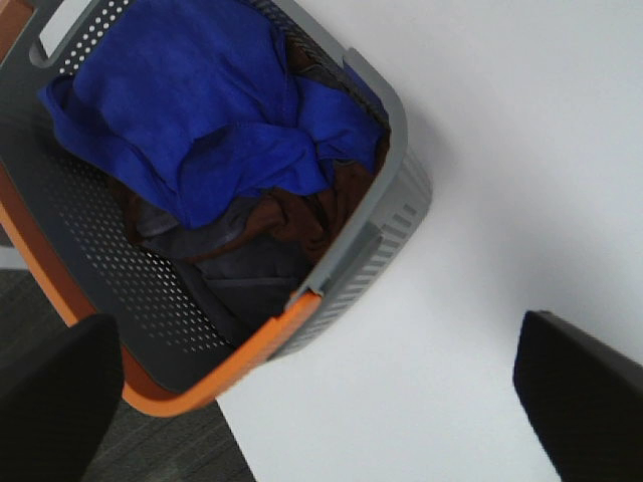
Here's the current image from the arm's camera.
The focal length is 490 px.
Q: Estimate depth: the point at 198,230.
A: 46.8 cm from the camera.
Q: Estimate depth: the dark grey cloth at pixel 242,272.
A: 44.6 cm from the camera.
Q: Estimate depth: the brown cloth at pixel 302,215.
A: 45.5 cm from the camera.
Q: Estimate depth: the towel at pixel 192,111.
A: 49.1 cm from the camera.
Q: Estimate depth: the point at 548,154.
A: 42.7 cm from the camera.
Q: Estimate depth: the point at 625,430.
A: 8.4 cm from the camera.
